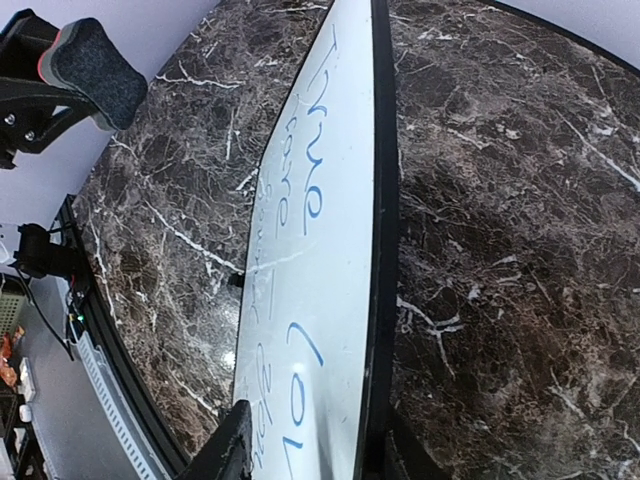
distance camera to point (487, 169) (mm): 298
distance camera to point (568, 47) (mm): 277
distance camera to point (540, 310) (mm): 249
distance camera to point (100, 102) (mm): 153
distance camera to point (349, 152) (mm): 116
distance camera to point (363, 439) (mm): 74
